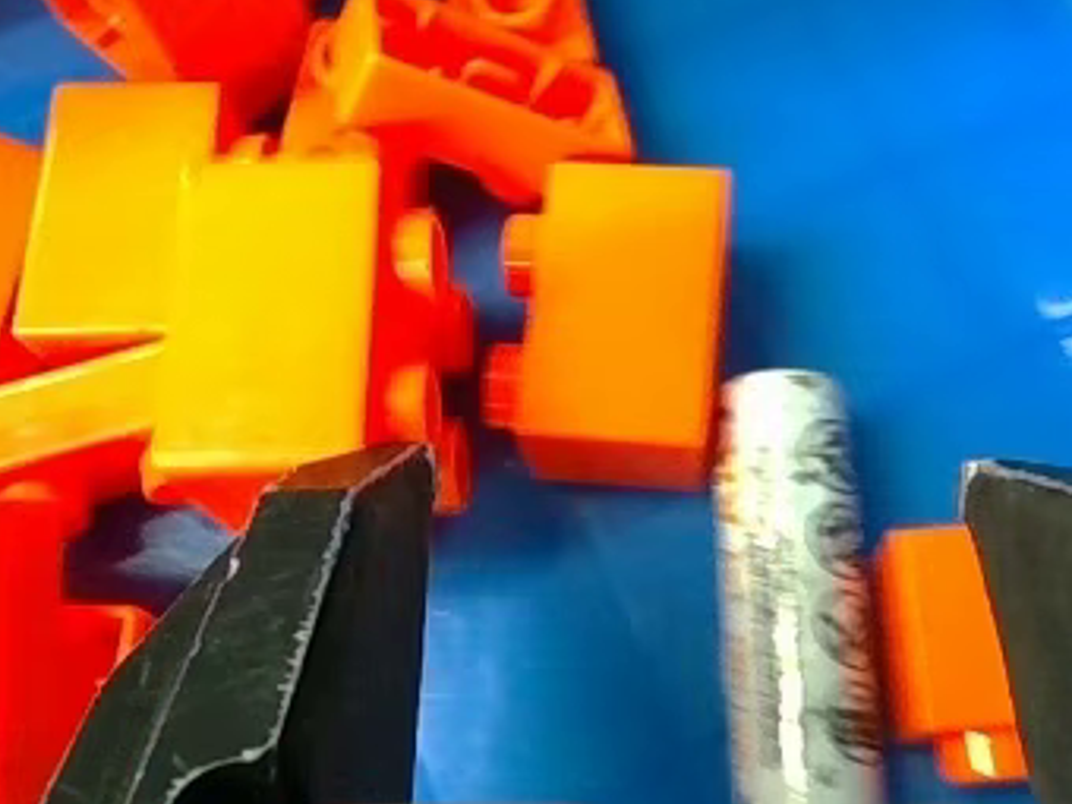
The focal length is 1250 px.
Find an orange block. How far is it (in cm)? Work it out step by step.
Location: (941, 647)
Edge pixels: (912, 527), (967, 783)
Size in the image = √((967 - 912)² + (783 - 527)²) = 262 px
Physical size ≈ 2.4 cm
Depth = focal length · physical size / size in the image = 1250 · 2.4 / 262 = 11.5 cm
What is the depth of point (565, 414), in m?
0.119
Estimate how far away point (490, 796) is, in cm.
12.2
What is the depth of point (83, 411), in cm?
12.3
